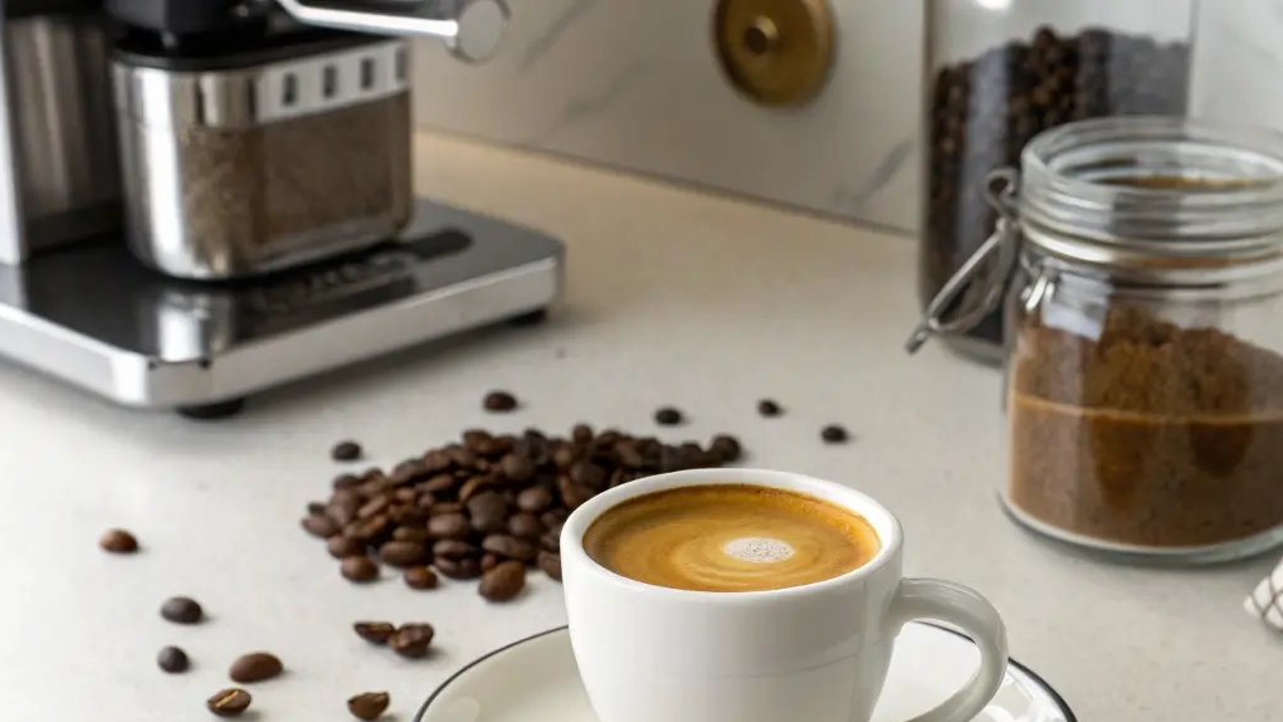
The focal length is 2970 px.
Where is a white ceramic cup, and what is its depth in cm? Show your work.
Pixel: (761, 667)
Opposite edges: (580, 671), (1005, 660)
Apparent size = sqrt((1005 - 580)^2 + (671 - 660)^2) = 425 px
Real size ≈ 8.7 cm
Distance = focal length * real size / apparent size = 2970 * 8.7 / 425 = 60.8 cm
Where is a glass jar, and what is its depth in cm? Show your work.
Pixel: (1172, 335)
Opposite edges: (1150, 118), (1195, 561)
Apparent size = sqrt((1195 - 1150)^2 + (561 - 118)^2) = 445 px
Real size ≈ 11.3 cm
Distance = focal length * real size / apparent size = 2970 * 11.3 / 445 = 75.4 cm
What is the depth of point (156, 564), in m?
0.76
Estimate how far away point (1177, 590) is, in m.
0.75
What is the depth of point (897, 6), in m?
1.00
